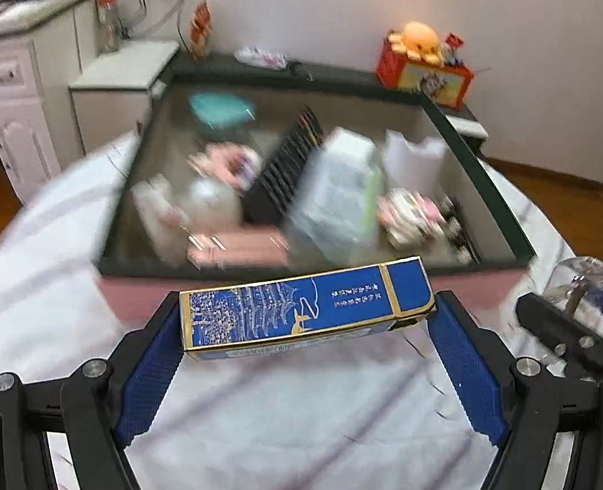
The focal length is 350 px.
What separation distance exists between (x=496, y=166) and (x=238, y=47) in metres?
1.458

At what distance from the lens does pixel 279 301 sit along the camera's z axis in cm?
10.2

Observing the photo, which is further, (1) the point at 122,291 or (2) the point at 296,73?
(2) the point at 296,73

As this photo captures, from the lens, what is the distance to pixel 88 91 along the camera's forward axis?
90.7 cm

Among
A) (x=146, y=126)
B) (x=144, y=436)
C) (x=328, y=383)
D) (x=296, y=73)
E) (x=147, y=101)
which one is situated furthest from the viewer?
(x=296, y=73)

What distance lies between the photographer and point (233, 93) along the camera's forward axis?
32.8 centimetres

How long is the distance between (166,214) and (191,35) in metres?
1.159

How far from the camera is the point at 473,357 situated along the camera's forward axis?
0.081 m

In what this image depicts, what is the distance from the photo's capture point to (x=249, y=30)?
115.1 cm

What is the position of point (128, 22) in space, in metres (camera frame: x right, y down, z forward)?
(-0.694, -0.845, 1.049)

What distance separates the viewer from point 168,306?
0.100m

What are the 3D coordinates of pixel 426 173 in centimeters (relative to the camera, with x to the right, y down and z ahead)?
(10.7, -5.9, 28.2)

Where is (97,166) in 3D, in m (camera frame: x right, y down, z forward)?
(-0.189, -0.067, 0.280)

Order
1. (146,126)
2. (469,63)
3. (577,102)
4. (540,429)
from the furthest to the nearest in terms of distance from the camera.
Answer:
(577,102)
(469,63)
(146,126)
(540,429)

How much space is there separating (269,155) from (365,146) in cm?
10.2

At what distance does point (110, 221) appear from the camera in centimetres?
18.0

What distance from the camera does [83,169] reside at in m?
0.275

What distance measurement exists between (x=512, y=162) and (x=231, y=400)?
2.033 metres

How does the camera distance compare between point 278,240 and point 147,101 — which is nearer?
point 278,240

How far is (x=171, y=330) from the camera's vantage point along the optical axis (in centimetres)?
9.5

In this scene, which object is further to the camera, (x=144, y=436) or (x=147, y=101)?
(x=147, y=101)

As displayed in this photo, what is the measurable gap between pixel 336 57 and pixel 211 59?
0.501m

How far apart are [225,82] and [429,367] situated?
31.1 cm
